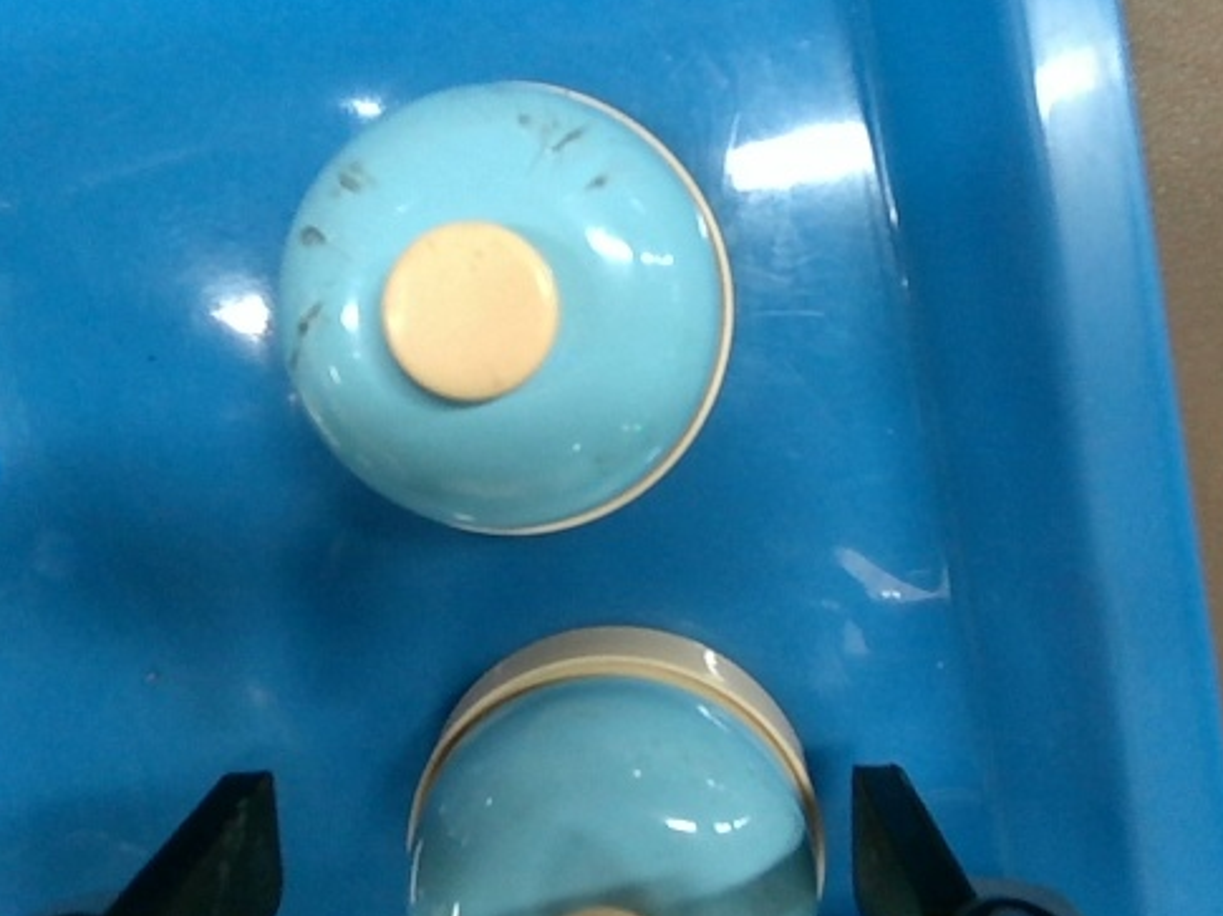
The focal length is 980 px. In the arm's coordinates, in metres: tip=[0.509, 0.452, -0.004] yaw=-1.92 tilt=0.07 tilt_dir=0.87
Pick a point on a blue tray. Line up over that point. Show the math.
Blue tray: pixel (109, 589)
Where the gripper would land: (564, 785)
Gap right in the picture ≈ -0.074 m
Gap up in the picture ≈ 0.035 m
Picture right, in the arm's axes = (cos(yaw), sin(yaw)) = (cos(-1.92), sin(-1.92)) = (-0.342, -0.940)
Picture up, in the arm's axes = (-sin(yaw), cos(yaw)) = (0.940, -0.342)
Move = gap right × picture right + gap up × picture up = -0.074 × (-0.342, -0.940) + 0.035 × (0.940, -0.342) = (0.058, 0.058) m
New position = tip + move = (0.509, 0.452) + (0.058, 0.058) = (0.567, 0.510) m
Length of the move = √(0.058² + 0.058²) = 0.082 m
Already lined up (within 0.02 m)? 0.082 ≥ 0.02, so no
